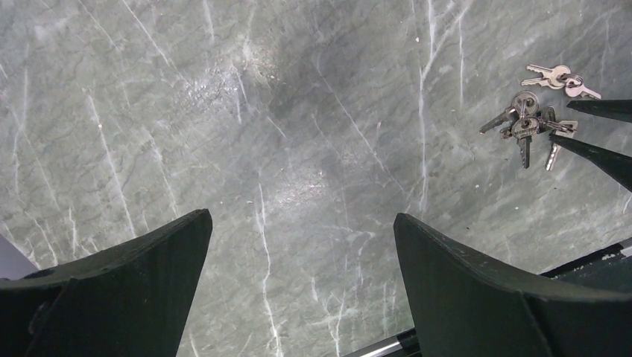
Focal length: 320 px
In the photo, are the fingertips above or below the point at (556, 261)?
above

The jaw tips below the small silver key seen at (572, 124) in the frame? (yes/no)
yes

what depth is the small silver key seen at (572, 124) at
around 24.4 centimetres

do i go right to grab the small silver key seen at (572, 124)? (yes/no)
yes

